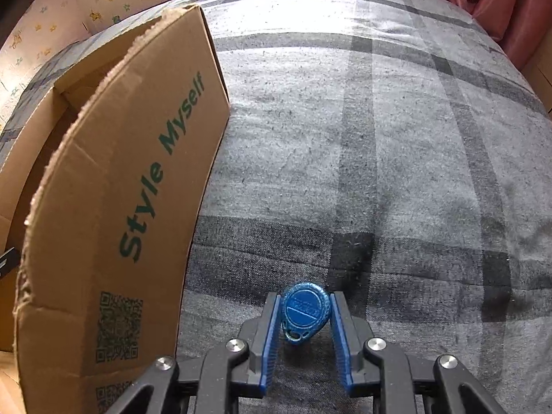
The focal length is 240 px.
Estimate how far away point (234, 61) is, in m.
0.230
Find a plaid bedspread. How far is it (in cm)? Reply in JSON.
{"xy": [389, 164], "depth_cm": 16.8}
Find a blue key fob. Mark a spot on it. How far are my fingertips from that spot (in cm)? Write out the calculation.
Where the fingertips would meet: pixel (308, 303), depth: about 12.9 cm
Blue key fob: pixel (306, 307), depth: about 11.5 cm
Ahead = object depth - fingertip depth = 11.5 - 12.9 = -1.4 cm
Right of the fingertips: about -0.1 cm
Down from the fingertips: about -0.2 cm
Distance = sqrt(ahead^2 + right^2 + down^2) = sqrt((-1.4)^2 + (-0.1)^2 + (-0.2)^2) = 1.4 cm
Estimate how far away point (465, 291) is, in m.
0.134
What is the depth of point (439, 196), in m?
0.158
